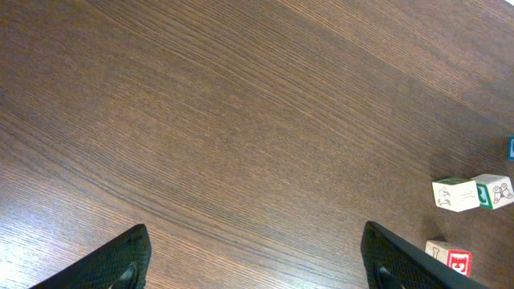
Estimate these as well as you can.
- fingertips—the butterfly cube near <493, 184> distance (millimetres)? Reply in plain English.
- Distance from the claw tips to the butterfly cube near <493, 184> is estimated at 333 millimeters.
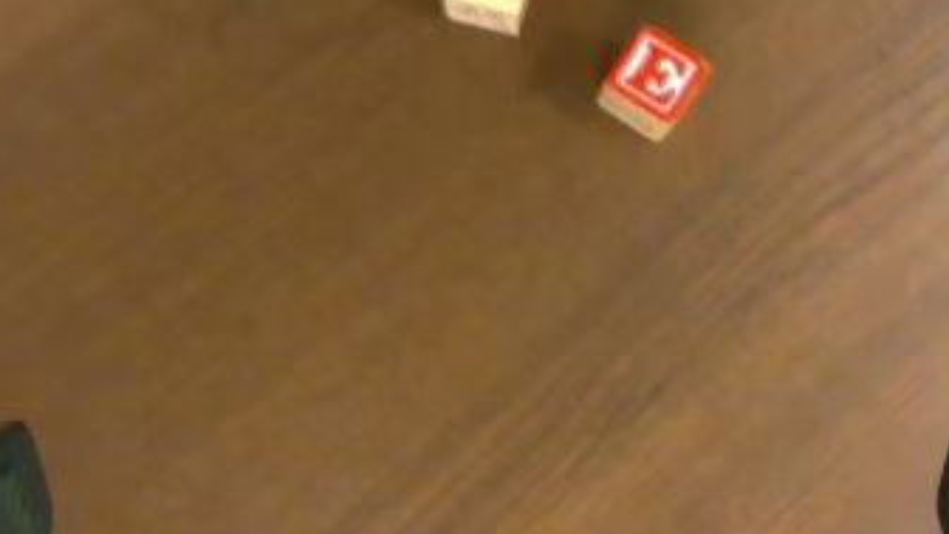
- fingertips—the red-faced cube near <656, 74> distance (millimetres)? Reply in plain English.
- Distance from the claw tips to the red-faced cube near <656, 74> is estimated at 265 millimeters.
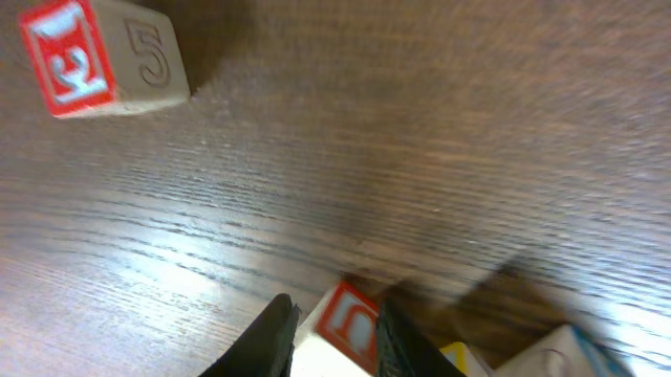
- fingertips—the red-faced cube near <101, 42> distance (millimetres)? Reply in plain English.
- Distance from the claw tips to the red-faced cube near <101, 42> is estimated at 98 millimeters.
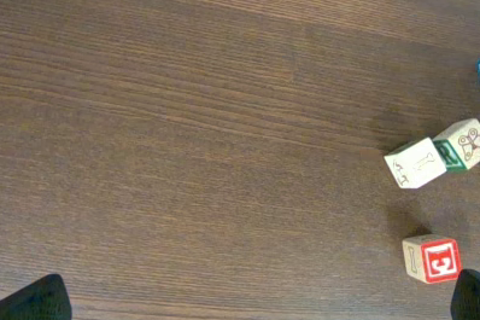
- fingertips—the red-faced cube near <433, 261> distance (millimetres)? Reply in plain English.
- Distance from the claw tips to the red-faced cube near <433, 261> is estimated at 245 millimeters.
